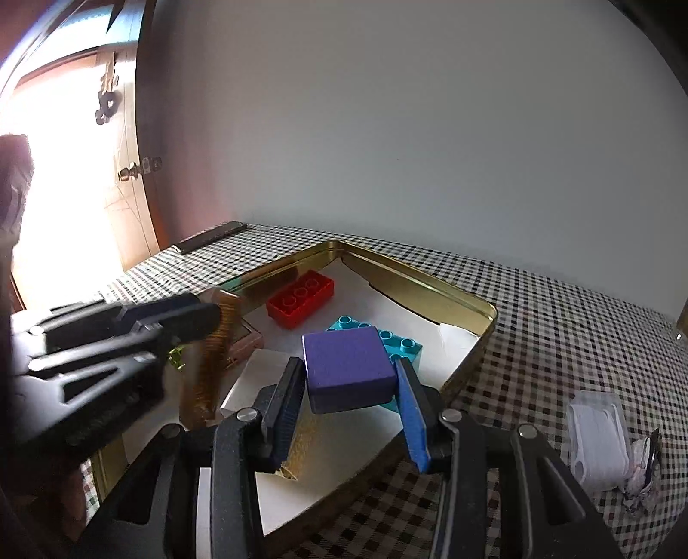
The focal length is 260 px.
width (the purple block): 3.3 cm
farther from camera (the gold tray at (431,297) vs the purple block): the gold tray
